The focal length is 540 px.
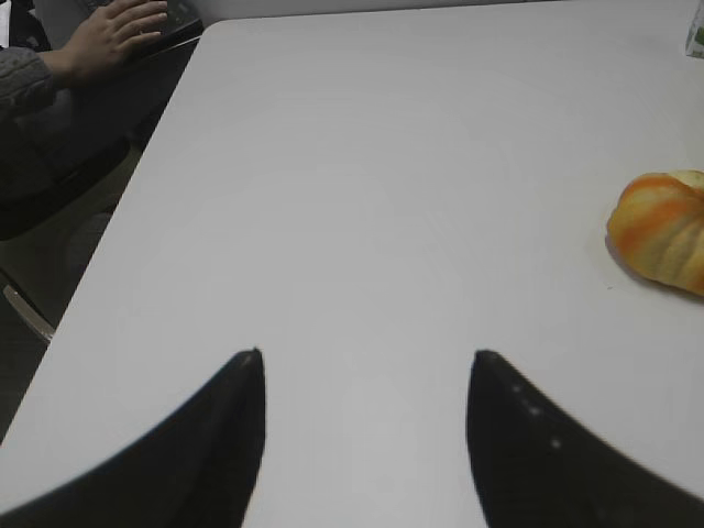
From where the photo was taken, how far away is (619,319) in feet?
1.126

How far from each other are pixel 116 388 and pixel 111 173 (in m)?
0.602

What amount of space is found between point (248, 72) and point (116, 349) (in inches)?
13.17

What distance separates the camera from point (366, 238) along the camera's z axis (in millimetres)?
411

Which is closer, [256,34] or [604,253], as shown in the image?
[604,253]

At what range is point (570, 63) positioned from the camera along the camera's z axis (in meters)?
0.524

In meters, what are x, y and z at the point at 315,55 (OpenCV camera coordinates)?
(-0.040, -0.206, 0.588)

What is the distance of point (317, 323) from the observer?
369 millimetres

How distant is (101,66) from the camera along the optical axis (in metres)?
0.753

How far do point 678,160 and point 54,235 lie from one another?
846mm

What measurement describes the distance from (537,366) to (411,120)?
256 mm

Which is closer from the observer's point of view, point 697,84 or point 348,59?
point 697,84

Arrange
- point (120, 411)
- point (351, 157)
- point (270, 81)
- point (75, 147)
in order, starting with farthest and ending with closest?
point (75, 147), point (270, 81), point (351, 157), point (120, 411)

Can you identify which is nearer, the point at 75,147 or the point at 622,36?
the point at 622,36

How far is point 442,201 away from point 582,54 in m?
0.240

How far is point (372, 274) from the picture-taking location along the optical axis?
1.274ft

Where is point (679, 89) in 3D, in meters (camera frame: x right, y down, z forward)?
(0.289, -0.138, 0.482)

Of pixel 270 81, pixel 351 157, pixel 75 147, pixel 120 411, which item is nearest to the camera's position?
pixel 120 411

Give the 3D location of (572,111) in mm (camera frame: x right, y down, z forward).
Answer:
(194, -118, 479)

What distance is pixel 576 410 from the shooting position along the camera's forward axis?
30.7cm

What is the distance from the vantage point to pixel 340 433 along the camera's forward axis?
322 mm

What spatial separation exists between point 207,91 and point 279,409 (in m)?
0.368

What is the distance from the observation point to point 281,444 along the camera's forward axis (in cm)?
32.3
